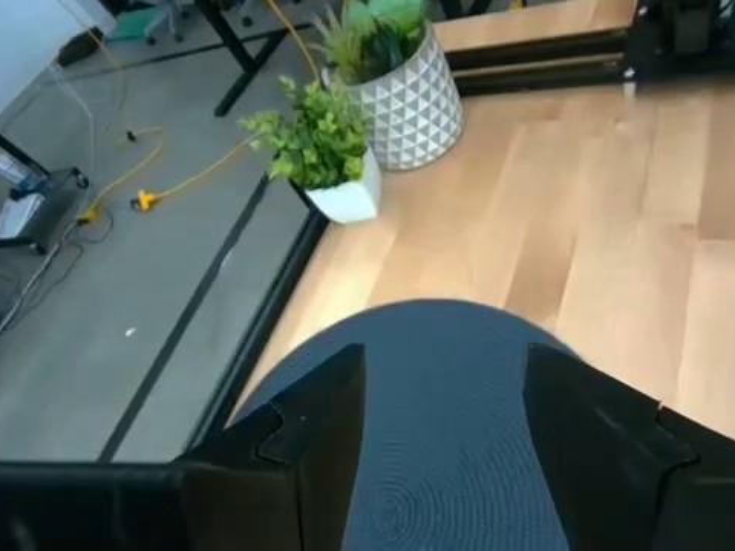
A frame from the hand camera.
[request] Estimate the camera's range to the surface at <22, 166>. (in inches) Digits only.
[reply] 132.1
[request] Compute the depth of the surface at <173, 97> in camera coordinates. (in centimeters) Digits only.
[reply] 344.4
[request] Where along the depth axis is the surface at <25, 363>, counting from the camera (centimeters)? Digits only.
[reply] 236.3
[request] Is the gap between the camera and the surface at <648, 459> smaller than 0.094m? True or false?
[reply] True
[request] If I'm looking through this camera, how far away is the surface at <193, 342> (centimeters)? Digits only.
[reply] 195.2
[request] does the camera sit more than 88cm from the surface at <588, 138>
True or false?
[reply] False
